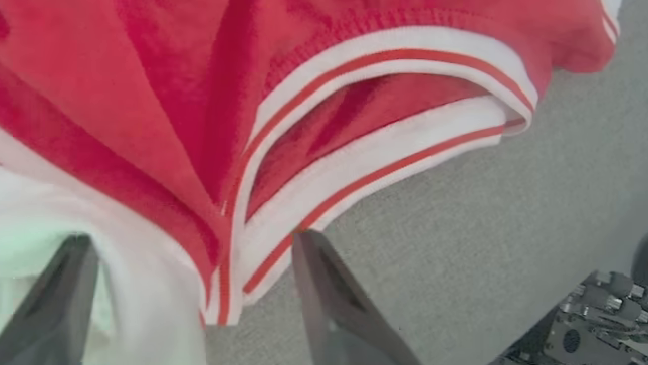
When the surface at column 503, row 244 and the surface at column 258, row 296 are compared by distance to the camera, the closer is the surface at column 258, row 296.
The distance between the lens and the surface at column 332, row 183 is 187 mm.
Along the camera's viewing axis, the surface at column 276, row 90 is 162 mm out.
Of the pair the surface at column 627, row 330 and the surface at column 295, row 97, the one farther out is the surface at column 627, row 330.
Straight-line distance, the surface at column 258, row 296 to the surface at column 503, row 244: 122 mm.
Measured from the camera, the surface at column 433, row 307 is 231 mm away.
